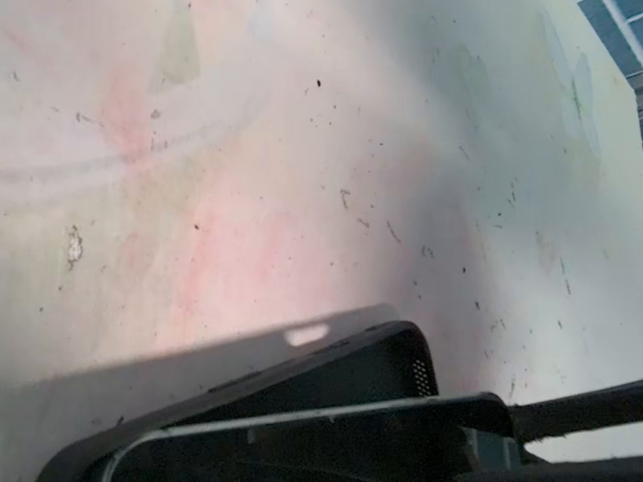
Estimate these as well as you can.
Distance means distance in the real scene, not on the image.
### If I drew a straight line from the spot at (253, 240) to the spot at (256, 195), how long would it be?
0.5 inches

### What is the Euclidean distance between the spot at (442, 312) and the spot at (586, 13)?
18.0 inches

### Is it the spot at (256, 195) or the spot at (586, 13) that's closer to the camera?
The spot at (256, 195)

### Given the spot at (37, 452) and the spot at (253, 240), return the one farther from the camera.
The spot at (253, 240)

### The spot at (98, 389) — depth?
4.0 inches

### What distance separates the spot at (442, 312) from the camera?
9.4 inches

### how far away is the spot at (297, 372) from the camera in this shot
5.6 inches

